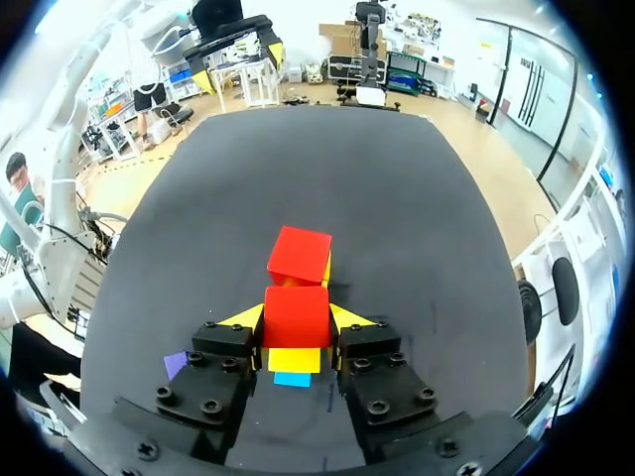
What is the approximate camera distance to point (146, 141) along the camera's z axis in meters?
2.194

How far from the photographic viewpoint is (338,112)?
47.4cm

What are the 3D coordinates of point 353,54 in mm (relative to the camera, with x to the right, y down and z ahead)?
(785, -2814, 2367)

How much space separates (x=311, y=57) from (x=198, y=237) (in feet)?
13.225

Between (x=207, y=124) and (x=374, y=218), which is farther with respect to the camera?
(x=207, y=124)

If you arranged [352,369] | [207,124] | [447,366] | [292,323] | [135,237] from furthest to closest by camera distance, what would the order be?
[207,124] → [135,237] → [447,366] → [292,323] → [352,369]

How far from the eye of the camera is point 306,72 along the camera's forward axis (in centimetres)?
293.8

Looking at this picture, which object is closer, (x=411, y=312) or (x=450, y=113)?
(x=411, y=312)

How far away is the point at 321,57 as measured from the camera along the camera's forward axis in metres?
2.780

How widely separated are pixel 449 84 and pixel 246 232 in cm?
483.1

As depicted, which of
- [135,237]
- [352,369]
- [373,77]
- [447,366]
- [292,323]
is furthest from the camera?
[373,77]

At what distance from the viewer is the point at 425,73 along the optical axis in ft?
8.740

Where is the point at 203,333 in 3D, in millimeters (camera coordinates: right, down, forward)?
(-42, 43, 73)

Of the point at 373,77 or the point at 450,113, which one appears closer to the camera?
the point at 373,77

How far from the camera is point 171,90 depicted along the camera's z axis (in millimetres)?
3023

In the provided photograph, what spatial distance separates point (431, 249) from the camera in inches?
9.35

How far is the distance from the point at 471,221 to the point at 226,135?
53.0 centimetres

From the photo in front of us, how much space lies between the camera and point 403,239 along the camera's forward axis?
250 mm

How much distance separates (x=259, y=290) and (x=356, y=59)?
12.063 feet

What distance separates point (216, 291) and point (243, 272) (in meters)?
0.040

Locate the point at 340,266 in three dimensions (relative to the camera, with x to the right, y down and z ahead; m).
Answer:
(0.042, 0.040, 0.235)

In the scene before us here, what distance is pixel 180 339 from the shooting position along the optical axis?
0.186m

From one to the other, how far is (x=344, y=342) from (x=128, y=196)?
2445 mm
